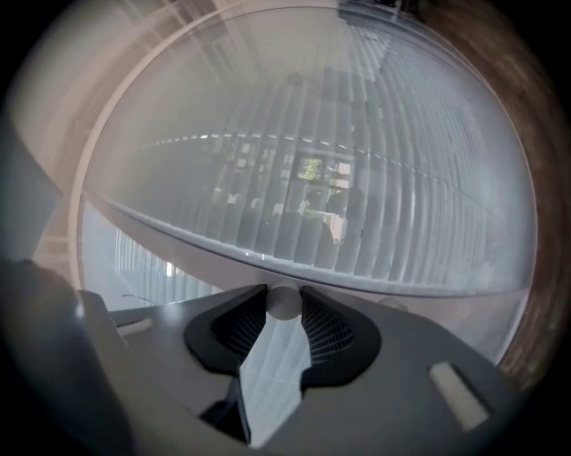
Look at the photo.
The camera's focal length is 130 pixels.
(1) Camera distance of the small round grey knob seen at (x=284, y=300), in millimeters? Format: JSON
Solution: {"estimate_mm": 96}
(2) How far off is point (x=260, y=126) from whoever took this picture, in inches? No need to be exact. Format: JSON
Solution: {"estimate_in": 5}
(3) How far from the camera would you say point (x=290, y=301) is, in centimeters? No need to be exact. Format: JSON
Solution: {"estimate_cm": 10}
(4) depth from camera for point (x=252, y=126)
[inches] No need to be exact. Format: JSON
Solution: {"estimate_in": 5}
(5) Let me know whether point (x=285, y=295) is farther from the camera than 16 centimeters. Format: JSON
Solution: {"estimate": false}
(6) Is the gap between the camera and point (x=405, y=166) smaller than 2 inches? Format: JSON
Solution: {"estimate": false}
